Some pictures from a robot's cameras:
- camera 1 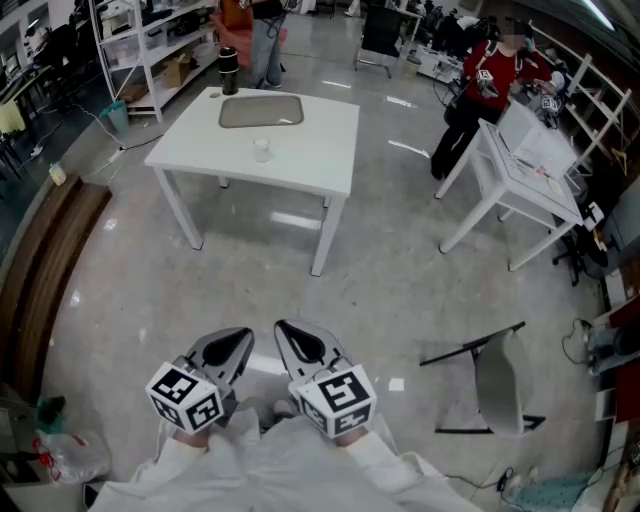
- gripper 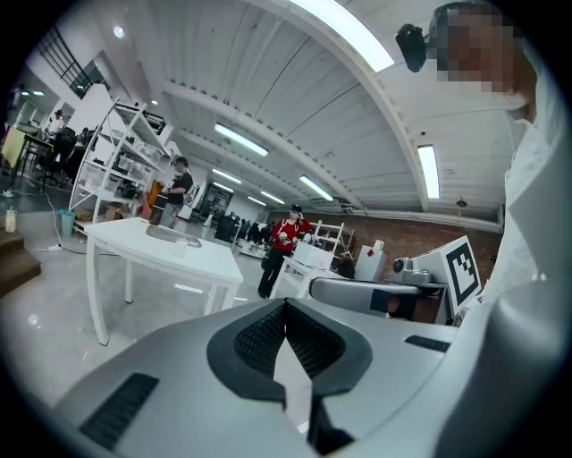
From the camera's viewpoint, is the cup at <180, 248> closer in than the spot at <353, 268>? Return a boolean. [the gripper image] true
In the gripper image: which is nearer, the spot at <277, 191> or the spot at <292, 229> spot at <292, 229>
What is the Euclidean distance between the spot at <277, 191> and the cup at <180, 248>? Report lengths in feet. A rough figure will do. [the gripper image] 18
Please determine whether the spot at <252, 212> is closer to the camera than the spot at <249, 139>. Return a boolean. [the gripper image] false
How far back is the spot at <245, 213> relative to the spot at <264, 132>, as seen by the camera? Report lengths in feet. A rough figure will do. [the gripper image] 12
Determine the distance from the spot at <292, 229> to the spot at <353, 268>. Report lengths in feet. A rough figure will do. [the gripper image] 7
